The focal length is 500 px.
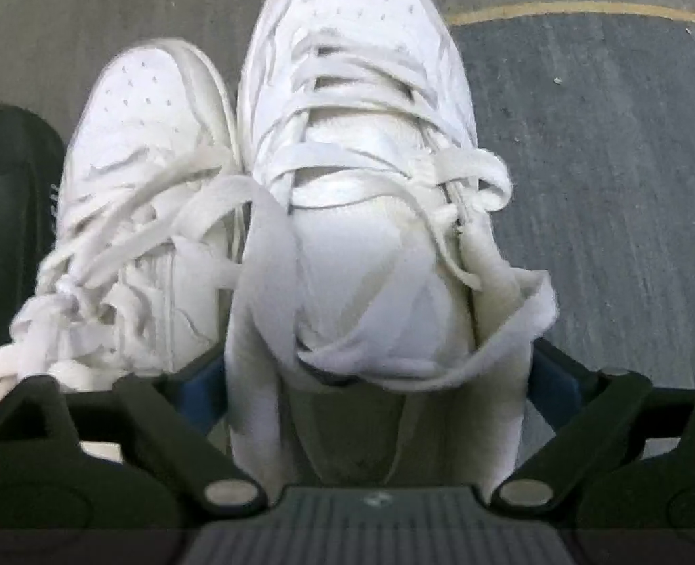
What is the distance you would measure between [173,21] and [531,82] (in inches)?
8.32

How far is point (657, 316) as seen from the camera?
20.5 cm

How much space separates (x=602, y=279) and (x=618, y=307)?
1.6 cm

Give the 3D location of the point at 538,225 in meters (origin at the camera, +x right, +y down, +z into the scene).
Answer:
(0.087, -0.025, 0.217)

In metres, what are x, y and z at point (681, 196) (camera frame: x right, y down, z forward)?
(0.164, -0.039, 0.207)

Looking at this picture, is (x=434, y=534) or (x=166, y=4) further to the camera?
(x=166, y=4)

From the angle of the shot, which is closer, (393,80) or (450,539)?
(450,539)

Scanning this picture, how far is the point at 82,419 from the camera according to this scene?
0.269 feet

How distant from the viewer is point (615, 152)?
21.4 cm

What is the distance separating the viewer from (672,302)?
0.668 ft

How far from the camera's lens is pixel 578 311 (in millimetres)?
211

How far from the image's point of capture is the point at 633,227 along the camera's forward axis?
0.689ft

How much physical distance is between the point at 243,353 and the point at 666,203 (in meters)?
0.21

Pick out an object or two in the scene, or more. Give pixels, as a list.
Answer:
- white high-top sneaker (351, 92)

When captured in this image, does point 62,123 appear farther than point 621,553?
Yes

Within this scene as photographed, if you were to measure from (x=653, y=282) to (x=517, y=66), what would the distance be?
126 mm

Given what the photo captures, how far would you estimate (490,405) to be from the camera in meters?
0.11

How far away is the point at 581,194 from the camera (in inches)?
8.48
